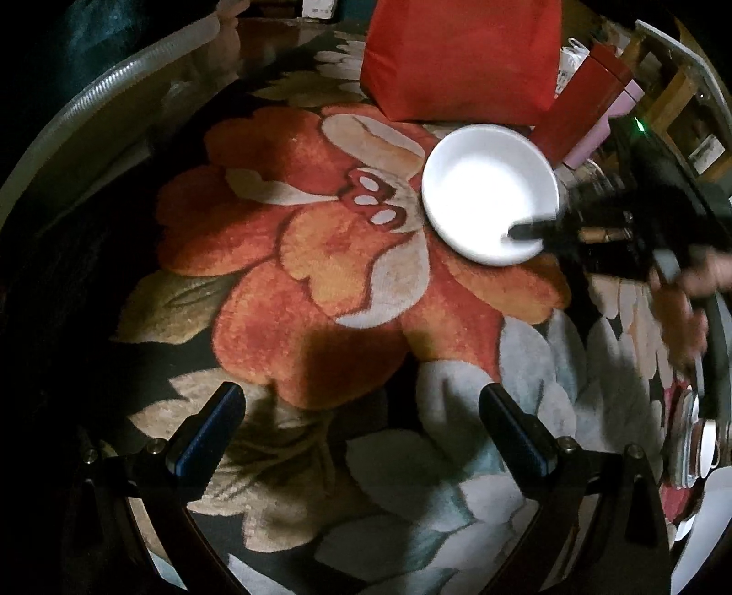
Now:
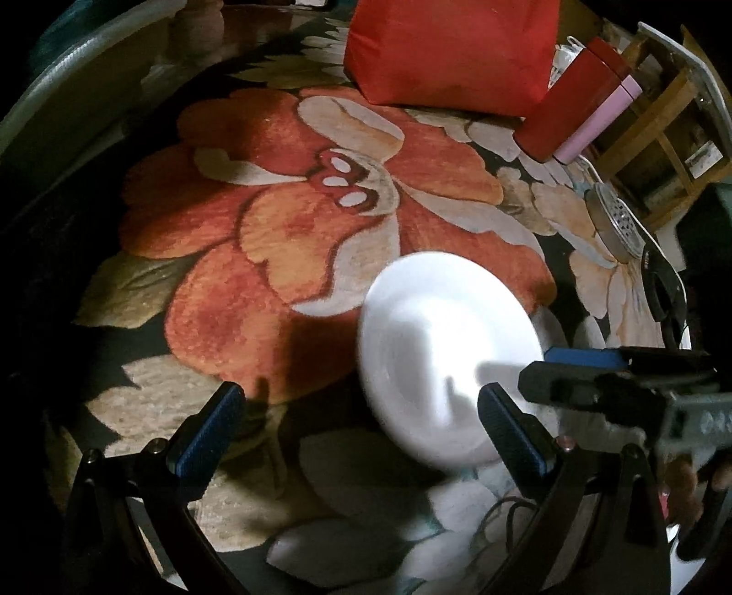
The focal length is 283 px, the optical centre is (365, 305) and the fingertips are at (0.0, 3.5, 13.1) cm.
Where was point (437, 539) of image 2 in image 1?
[469, 530]
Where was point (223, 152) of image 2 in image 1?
[255, 172]
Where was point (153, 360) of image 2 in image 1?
[202, 374]
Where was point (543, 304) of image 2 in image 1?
[560, 307]
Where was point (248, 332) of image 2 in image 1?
[295, 345]
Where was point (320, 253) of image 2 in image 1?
[357, 269]
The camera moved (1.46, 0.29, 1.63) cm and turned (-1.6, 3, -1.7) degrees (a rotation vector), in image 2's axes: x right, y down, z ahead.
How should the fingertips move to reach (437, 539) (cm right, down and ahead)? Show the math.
In image 1: (469, 530)
Lens distortion: too large to triangulate
Estimated depth: about 13.6 cm
Right of the camera: about 4.8 cm
Down from the camera: about 15.7 cm
From the fingertips = (right, down, depth) - fingertips = (4.8, 15.7, 13.6) - (0.0, 3.5, 13.1) = (4.8, 12.2, 0.5) cm
If I closed now, would that point be between the fingertips? no
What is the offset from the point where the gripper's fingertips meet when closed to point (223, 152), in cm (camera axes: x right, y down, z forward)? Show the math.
In image 1: (255, 172)
Lens distortion: too large to triangulate
Estimated depth: about 18.5 cm
Right of the camera: about -11.6 cm
Down from the camera: about -12.6 cm
From the fingertips = (right, down, depth) - fingertips = (-11.6, -12.6, 18.5) - (0.0, 3.5, 13.1) = (-11.6, -16.1, 5.4) cm
If I closed now, would that point be between the fingertips? no
